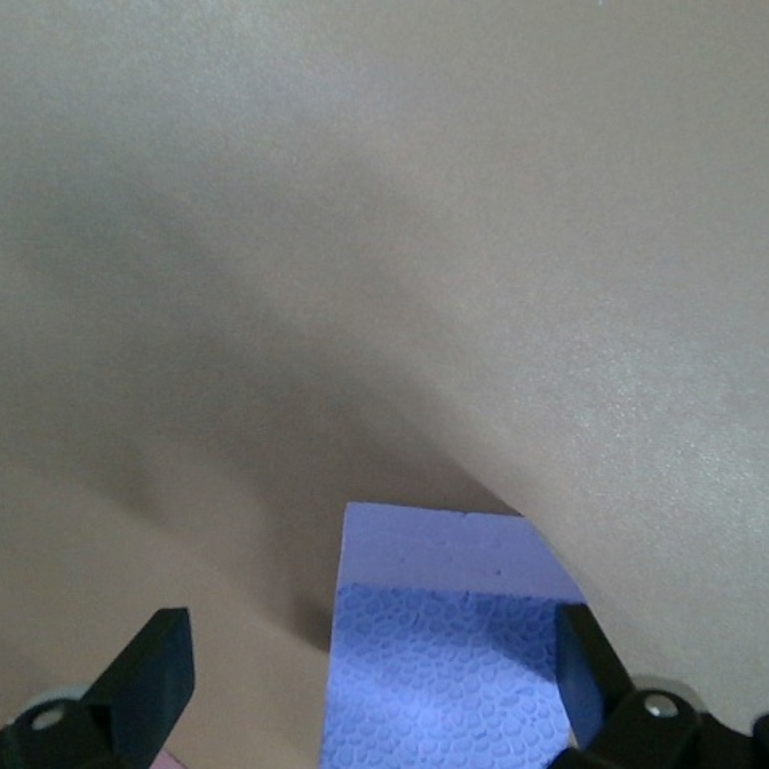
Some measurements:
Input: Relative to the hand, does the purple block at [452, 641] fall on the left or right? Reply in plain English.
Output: Right, judging by the image.
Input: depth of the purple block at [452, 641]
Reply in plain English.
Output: Maybe 144mm.
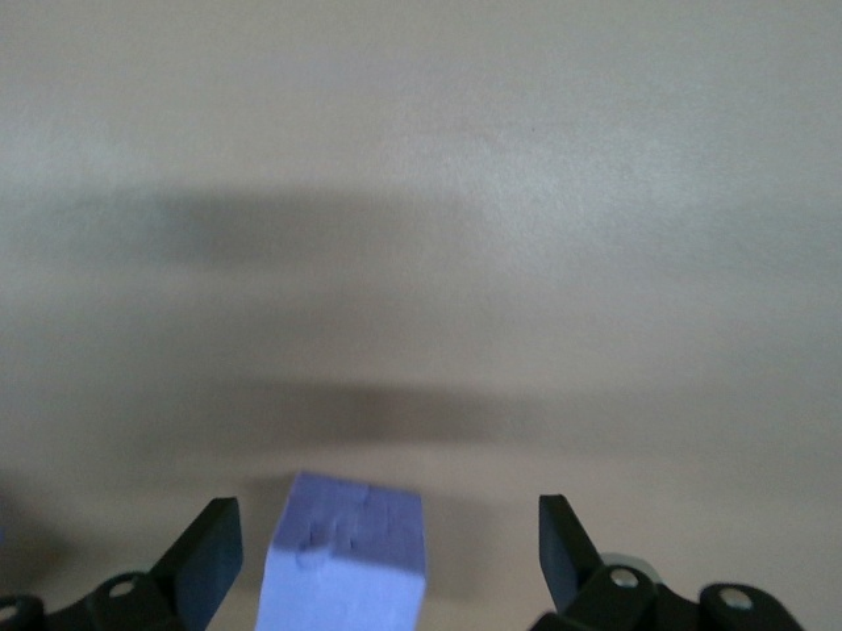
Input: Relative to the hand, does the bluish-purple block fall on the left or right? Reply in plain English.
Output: Left, judging by the image.
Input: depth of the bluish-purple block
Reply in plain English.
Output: Maybe 195mm.
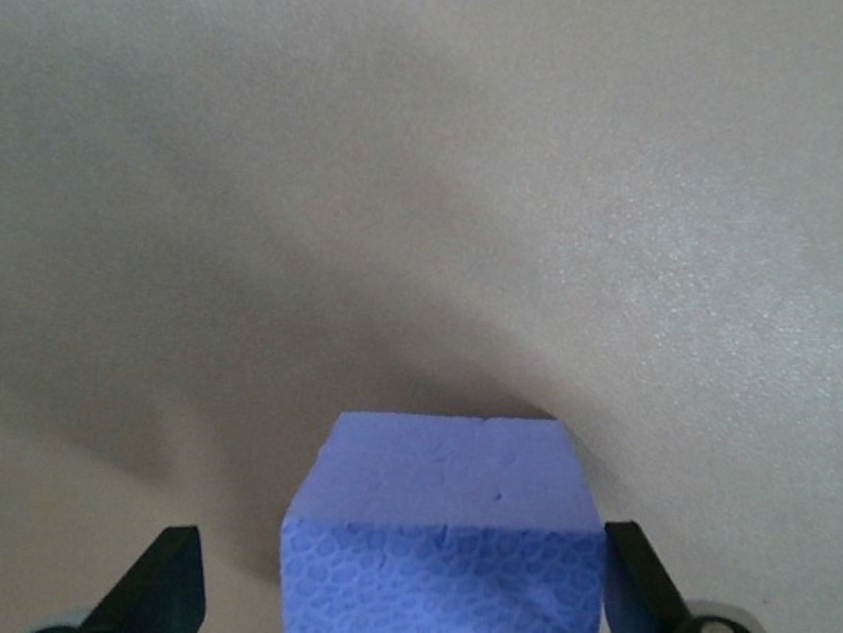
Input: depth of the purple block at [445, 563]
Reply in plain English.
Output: Maybe 126mm.
